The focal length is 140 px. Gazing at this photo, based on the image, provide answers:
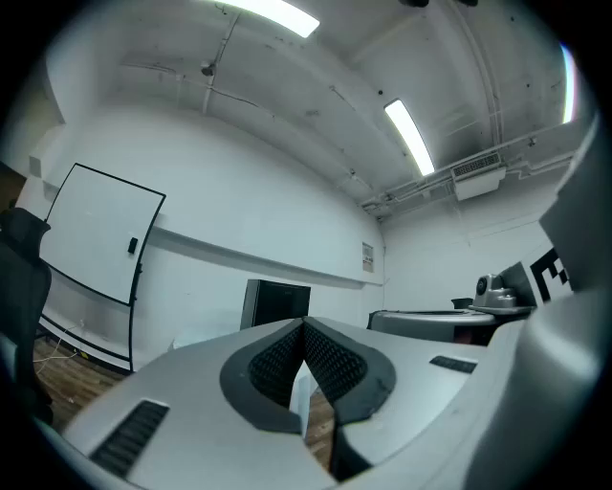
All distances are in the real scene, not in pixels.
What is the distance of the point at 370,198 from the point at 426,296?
2.113 meters

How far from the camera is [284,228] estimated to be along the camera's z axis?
1.673 meters

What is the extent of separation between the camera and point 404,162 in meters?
1.925

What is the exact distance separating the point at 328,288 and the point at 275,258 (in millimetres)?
967

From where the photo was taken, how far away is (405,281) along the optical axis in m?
2.492

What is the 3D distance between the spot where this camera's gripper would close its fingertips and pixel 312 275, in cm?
185.6

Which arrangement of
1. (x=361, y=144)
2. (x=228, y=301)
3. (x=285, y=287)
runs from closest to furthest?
(x=285, y=287), (x=228, y=301), (x=361, y=144)

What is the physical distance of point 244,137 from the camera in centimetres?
157.1

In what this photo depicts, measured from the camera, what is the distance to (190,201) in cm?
110.2

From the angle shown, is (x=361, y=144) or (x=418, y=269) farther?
(x=418, y=269)

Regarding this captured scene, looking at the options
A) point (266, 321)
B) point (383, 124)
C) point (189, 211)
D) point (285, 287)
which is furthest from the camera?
point (383, 124)

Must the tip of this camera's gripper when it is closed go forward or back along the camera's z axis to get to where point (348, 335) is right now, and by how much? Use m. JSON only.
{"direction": "back", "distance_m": 0.034}

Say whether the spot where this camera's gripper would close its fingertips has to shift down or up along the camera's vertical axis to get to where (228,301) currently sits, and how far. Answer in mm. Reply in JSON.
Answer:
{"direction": "down", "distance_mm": 503}

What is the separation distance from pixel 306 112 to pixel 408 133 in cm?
129.6

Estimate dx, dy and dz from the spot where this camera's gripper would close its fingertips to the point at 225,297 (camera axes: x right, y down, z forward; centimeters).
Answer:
(-80.3, 45.4, 114.8)

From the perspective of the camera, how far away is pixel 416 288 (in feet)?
7.505

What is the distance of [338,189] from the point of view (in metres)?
2.551

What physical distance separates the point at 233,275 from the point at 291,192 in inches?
48.45

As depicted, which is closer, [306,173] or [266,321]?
[266,321]

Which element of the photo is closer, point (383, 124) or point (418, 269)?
point (383, 124)

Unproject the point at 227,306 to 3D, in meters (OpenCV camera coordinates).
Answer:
(-0.777, 0.601, 1.246)

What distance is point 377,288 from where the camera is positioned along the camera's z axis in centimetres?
271.9

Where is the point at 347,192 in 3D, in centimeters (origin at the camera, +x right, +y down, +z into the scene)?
(78.7, -101.2, 263.7)

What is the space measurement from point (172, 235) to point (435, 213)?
4069 mm

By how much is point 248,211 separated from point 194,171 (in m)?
0.703

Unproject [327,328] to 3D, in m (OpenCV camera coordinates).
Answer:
(0.014, 0.057, 0.090)

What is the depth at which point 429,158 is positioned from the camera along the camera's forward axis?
4.514 ft
